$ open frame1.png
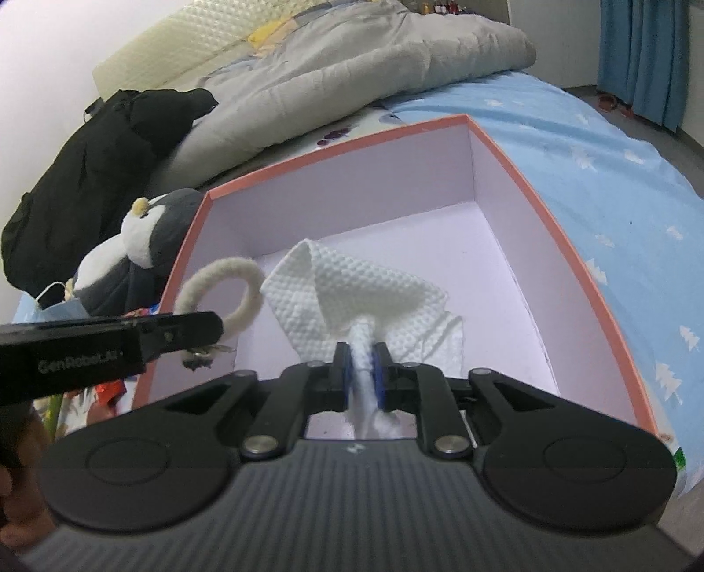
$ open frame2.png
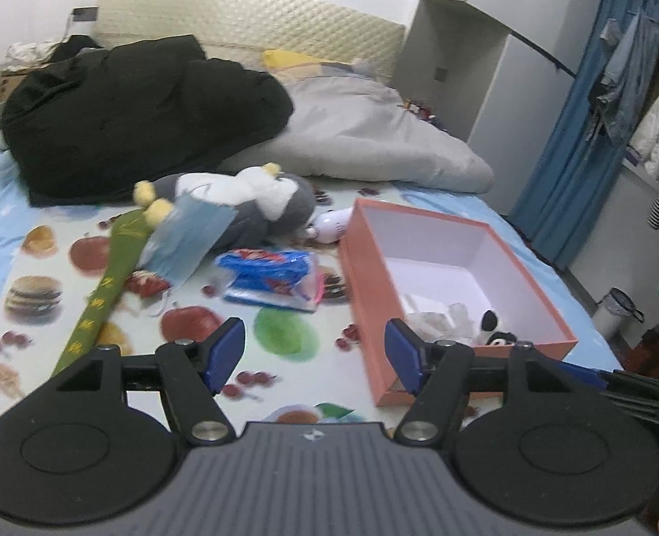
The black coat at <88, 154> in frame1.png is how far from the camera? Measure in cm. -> 46.4 centimetres
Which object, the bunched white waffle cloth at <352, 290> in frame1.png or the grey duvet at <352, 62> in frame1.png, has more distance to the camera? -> the grey duvet
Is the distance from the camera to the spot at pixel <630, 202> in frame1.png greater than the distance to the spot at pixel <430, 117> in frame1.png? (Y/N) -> N
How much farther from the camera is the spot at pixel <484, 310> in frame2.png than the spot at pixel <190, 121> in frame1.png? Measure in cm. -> 12.7 centimetres
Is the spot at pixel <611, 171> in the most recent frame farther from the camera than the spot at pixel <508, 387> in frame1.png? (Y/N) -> Y
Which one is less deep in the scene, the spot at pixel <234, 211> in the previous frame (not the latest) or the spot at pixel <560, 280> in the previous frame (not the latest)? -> the spot at pixel <560, 280> in the previous frame (not the latest)
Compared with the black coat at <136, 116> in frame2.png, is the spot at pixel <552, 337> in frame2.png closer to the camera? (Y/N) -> Y
